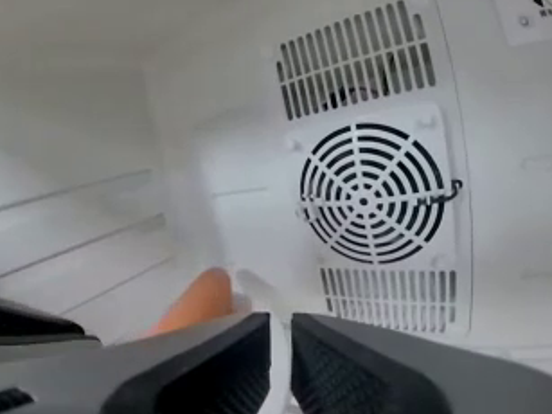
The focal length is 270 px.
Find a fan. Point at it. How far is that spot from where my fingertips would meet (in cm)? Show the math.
Where the fingertips would meet: pixel (263, 310), depth ≈ 10.7 cm
Fan: pixel (374, 191), depth ≈ 13.8 cm
Ahead = object depth - fingertip depth = 13.8 - 10.7 = 3.1 cm
Right of the fingertips ≈ 5.6 cm
Down from the fingertips ≈ -4.8 cm
Distance = √(ahead² + right² + down²) = √(3.1² + 5.6² + (-4.8)²) = 8.0 cm
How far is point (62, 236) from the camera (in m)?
0.156
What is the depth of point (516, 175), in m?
0.107
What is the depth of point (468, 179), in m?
0.119
